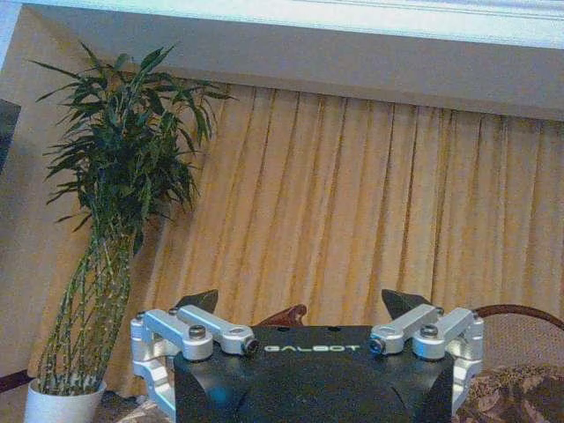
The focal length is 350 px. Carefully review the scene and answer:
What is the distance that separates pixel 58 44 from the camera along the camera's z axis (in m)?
2.23

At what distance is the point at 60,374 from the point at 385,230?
6.527 ft

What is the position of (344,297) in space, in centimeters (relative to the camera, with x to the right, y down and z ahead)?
(39.6, 53.4, 226.1)

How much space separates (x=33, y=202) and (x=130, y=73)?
108.2cm

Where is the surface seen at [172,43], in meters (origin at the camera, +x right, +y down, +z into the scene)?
(-0.682, -1.056, 2.120)

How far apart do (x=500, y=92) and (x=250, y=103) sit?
162.8 centimetres

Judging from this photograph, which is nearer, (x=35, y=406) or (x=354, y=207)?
(x=35, y=406)

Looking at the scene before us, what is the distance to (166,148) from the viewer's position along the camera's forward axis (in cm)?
186.0

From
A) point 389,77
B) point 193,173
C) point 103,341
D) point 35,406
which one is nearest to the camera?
point 35,406

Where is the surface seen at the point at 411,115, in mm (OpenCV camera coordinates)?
(906, -707, 2436)

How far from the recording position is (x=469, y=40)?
1.65 metres

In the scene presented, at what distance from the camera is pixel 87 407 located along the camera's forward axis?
162.5 centimetres

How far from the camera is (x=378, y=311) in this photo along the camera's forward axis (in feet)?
7.22

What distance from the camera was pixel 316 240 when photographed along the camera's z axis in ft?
7.66

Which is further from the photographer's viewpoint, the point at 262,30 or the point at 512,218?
the point at 512,218

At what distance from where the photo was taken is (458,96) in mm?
2170

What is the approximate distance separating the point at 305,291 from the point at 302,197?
24.85 inches

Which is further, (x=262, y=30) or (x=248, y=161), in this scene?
(x=248, y=161)

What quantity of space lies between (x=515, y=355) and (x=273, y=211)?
1.56m

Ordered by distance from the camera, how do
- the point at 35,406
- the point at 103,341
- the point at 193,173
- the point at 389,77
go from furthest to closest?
1. the point at 193,173
2. the point at 389,77
3. the point at 103,341
4. the point at 35,406

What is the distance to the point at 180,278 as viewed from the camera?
2.38 metres

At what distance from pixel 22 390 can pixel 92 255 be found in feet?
4.16

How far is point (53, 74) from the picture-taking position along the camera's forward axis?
7.166ft
